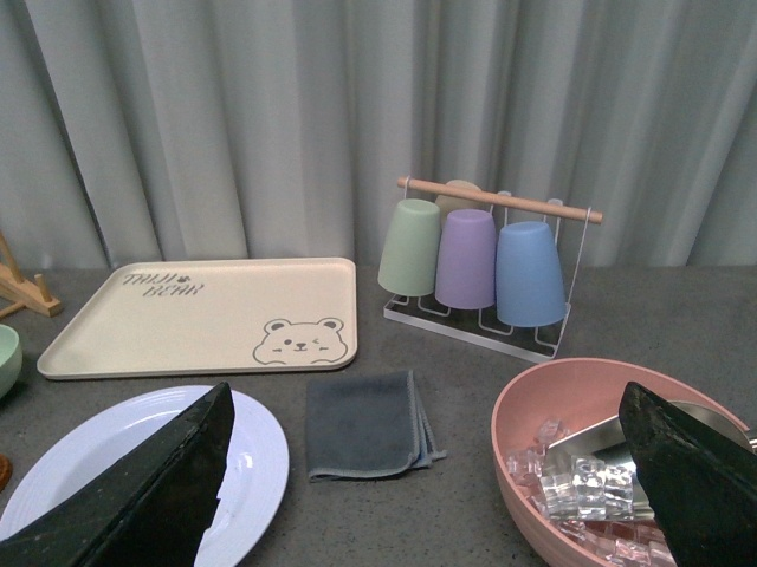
the plate at (256, 455) left-right relation to gripper	left
viewer distance to the plate at (256, 455)	0.42 m
Vertical direction from the gripper axis to the plate at (256, 455) in wrist view	down
